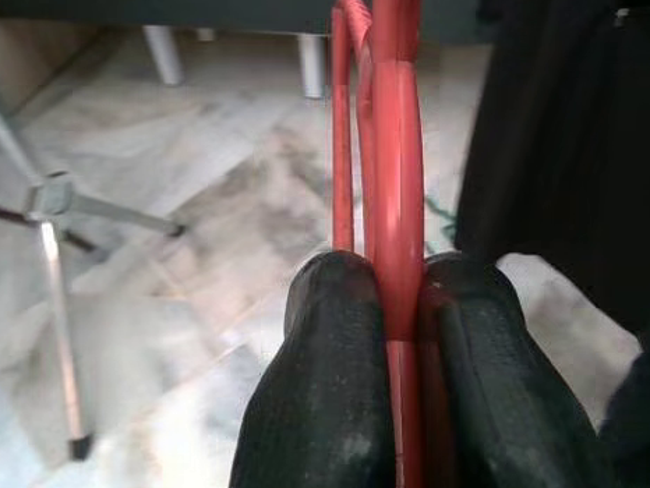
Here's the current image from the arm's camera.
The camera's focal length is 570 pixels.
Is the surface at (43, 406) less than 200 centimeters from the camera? Yes.
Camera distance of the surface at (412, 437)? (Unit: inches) 3.2 inches.
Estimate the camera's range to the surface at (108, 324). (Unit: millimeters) 959 millimeters.
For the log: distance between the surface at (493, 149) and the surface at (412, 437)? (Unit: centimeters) 70.2 centimeters.
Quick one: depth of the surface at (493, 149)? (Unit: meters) 0.733 meters.
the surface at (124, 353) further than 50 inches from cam No.
